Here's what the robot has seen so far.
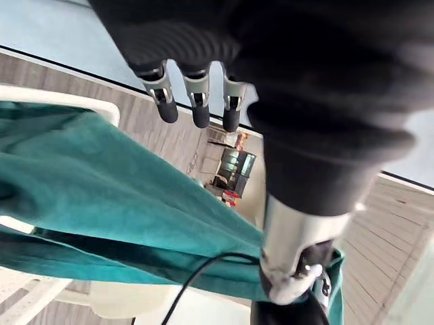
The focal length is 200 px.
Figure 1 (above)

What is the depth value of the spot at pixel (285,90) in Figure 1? 5.4 cm
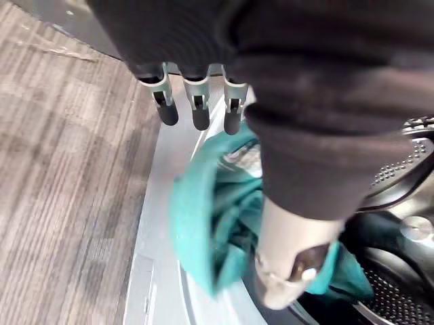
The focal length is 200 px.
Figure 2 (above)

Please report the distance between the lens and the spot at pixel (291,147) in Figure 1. 6.2 cm
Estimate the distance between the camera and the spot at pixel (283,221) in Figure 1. 7.8 cm
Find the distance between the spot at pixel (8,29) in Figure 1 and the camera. 38.4 cm
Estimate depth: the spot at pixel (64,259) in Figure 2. 35.6 cm
